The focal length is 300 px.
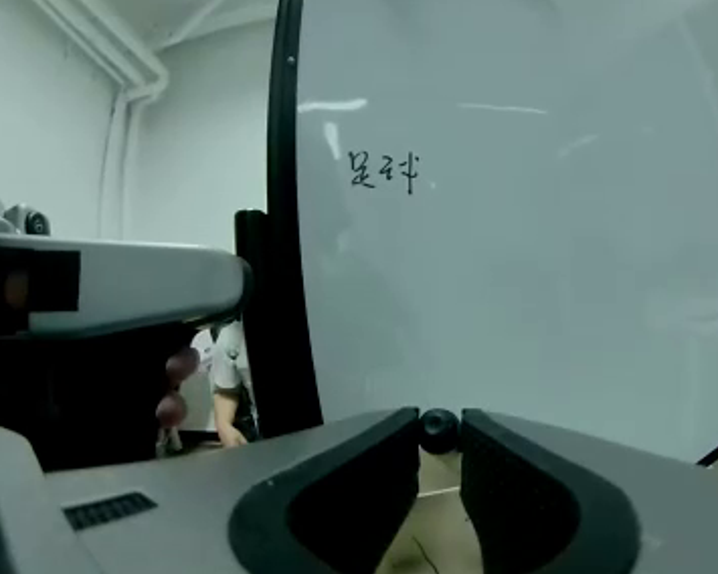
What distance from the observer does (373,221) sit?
197 mm

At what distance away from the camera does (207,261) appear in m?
0.108

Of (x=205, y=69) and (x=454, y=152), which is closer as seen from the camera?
(x=454, y=152)

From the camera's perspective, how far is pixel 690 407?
188mm

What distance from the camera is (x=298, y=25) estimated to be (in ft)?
0.654

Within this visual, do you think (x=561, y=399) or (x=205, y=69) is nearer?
(x=561, y=399)

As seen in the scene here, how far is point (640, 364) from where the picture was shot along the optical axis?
0.191 m

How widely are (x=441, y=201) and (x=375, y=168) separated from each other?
50 millimetres

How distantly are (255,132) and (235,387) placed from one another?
1.777 meters

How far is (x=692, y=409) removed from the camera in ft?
0.618

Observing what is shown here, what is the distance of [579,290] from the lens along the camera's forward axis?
0.193 m

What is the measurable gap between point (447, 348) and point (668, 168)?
11.35 inches

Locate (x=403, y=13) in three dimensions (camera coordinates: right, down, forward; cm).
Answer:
(2.3, -22.2, 19.6)

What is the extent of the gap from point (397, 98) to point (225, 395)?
1.283 metres

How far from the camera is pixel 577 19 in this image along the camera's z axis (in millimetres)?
190

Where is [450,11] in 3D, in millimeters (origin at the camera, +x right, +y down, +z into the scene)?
(62, -234, 195)

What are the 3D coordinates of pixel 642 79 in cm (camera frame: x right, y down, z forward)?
(28.1, -22.2, 18.8)

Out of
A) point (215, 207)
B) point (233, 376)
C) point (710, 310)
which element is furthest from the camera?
point (215, 207)

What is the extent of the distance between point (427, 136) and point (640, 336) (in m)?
0.248

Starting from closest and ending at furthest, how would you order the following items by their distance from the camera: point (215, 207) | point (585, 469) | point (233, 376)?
point (585, 469), point (233, 376), point (215, 207)

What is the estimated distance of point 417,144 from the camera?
0.643ft

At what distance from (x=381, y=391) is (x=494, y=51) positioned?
27.9 cm
